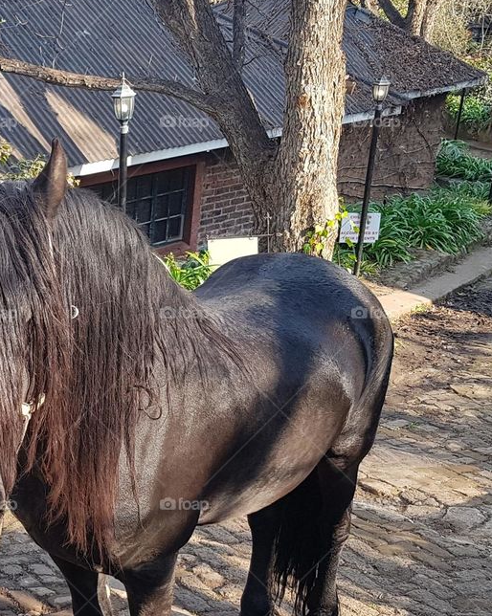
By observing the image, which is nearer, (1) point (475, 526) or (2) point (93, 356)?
(2) point (93, 356)

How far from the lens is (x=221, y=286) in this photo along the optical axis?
15.2 feet

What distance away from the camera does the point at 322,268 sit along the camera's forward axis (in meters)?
4.73

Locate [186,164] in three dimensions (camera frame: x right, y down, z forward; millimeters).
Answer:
(-904, -2130, 14733)

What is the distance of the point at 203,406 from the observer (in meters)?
3.46

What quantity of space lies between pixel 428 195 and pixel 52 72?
972cm

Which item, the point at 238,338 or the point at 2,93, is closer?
the point at 238,338

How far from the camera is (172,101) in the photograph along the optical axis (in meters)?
14.5

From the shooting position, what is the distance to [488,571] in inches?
232

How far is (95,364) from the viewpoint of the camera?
2908 millimetres

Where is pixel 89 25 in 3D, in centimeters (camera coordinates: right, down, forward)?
(-245, -438, 1549)

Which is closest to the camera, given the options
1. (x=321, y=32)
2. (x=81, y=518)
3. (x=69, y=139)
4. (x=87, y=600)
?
(x=81, y=518)

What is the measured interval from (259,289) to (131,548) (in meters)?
1.52

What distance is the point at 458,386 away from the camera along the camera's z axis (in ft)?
31.8

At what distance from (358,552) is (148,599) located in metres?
2.70

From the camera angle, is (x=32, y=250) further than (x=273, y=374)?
No

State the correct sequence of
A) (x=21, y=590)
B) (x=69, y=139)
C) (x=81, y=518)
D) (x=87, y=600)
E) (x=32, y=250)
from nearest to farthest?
(x=32, y=250) → (x=81, y=518) → (x=87, y=600) → (x=21, y=590) → (x=69, y=139)

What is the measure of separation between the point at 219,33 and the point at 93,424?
8892 mm

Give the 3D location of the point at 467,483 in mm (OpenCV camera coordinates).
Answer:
(1637, 1304, 7234)

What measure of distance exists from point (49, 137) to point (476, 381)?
6.40 m

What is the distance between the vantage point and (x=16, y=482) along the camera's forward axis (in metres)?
3.03

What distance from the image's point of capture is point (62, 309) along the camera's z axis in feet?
8.90

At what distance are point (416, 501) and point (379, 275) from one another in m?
7.15
